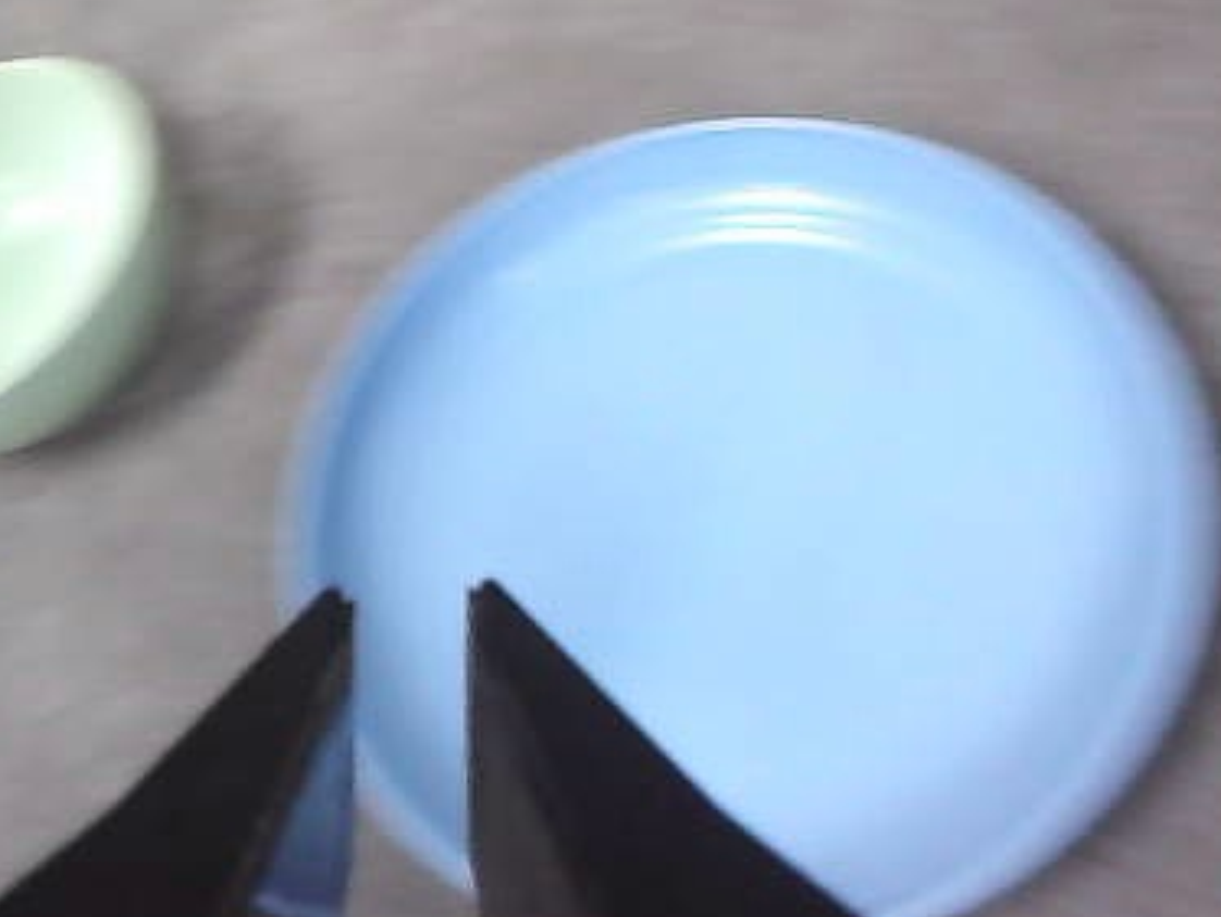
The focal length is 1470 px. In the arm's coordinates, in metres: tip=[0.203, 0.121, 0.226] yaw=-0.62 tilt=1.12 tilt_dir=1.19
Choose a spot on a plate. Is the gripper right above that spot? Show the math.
Plate: at (824, 435)
Spot straight below the gripper: below the picture
Gap right in the picture ≈ 0.013 m
Gap up in the picture ≈ 0.138 m
Picture right, in the arm's axes = (cos(yaw), sin(yaw)) = (cos(-0.62), sin(-0.62)) = (0.814, -0.581)
Picture up, in the arm's axes = (-sin(yaw), cos(yaw)) = (0.581, 0.814)
Move = gap right × picture right + gap up × picture up = 0.013 × (0.814, -0.581) + 0.138 × (0.581, 0.814) = (0.091, 0.105) m
Goal = tip + move = (0.203, 0.121) + (0.091, 0.105) = (0.294, 0.226) m
Length of the move = √(0.091² + 0.105²) = 0.139 m
Lined up (within 0.02 m)? 0.139 ≥ 0.02, so no
